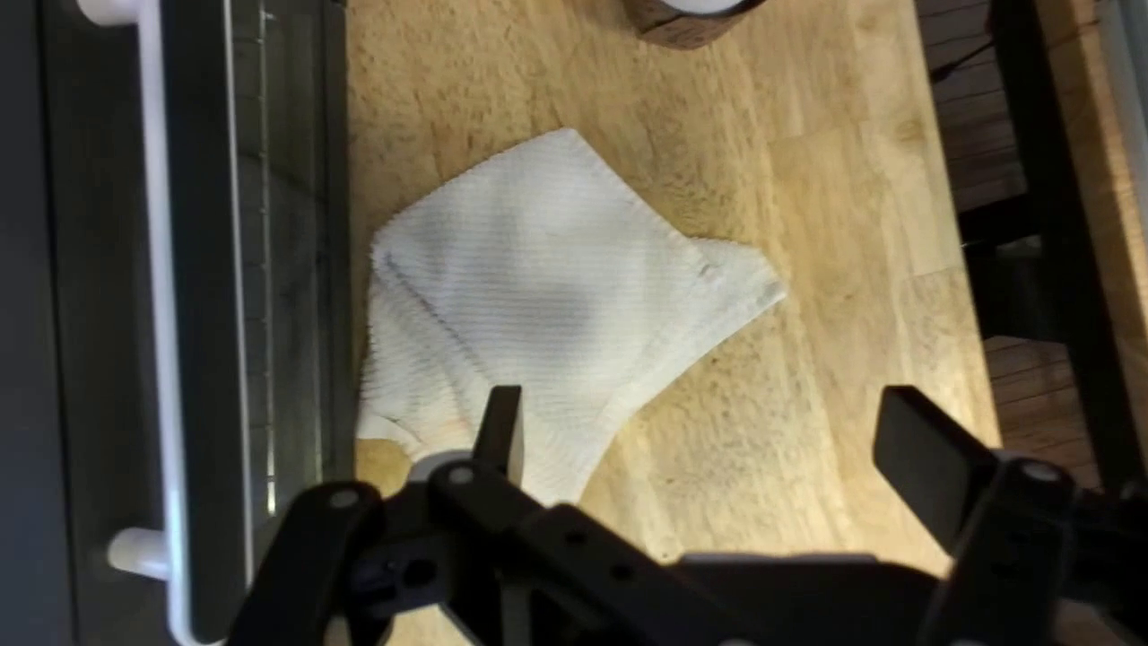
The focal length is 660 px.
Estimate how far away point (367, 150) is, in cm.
38.5
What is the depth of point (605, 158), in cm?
39.0
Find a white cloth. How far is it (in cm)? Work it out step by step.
Pixel: (548, 292)
Edges: (398, 442), (643, 202)
Size in pixels = √((643 − 398)² + (442 − 202)²) = 343 px
True size ≈ 20.2 cm
Distance = focal length × true size ÷ size in pixels = 660 × 20.2 ÷ 343 = 38.9 cm
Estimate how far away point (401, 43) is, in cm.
37.9
